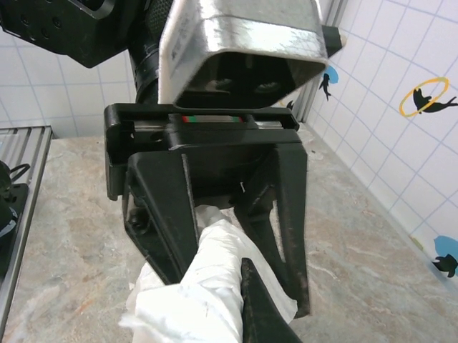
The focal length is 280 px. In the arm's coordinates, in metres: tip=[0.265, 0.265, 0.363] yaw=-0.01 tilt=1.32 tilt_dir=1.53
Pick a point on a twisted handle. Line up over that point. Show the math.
Twisted handle: at (215, 272)
Where the gripper would land: (237, 274)
Gap right in the picture ≈ -0.009 m
Gap up in the picture ≈ -0.007 m
Picture right, in the arm's axes = (cos(yaw), sin(yaw)) = (cos(-0.01), sin(-0.01)) = (1.000, -0.010)
Picture up, in the arm's axes = (-sin(yaw), cos(yaw)) = (0.010, 1.000)
Move = gap right * picture right + gap up * picture up = -0.009 * (1.000, -0.010) + (-0.007) * (0.010, 1.000) = (-0.009, -0.007) m
Goal = tip + move = (0.265, 0.265) + (-0.009, -0.007) = (0.256, 0.258) m
Distance to move = sqrt((-0.009)^2 + (-0.007)^2) = 0.011 m
Lined up before moving (within 0.02 m)? 0.011 < 0.02, so yes
